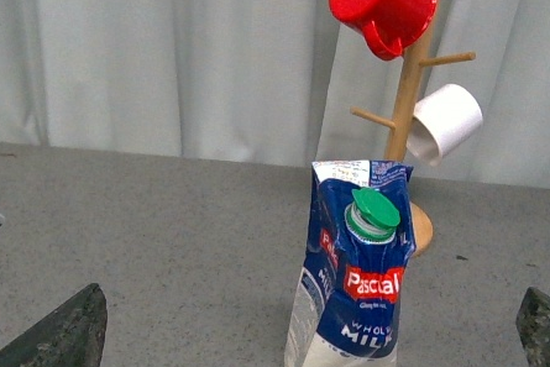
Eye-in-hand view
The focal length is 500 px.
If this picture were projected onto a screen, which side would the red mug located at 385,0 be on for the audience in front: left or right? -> Right
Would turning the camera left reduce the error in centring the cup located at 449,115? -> No
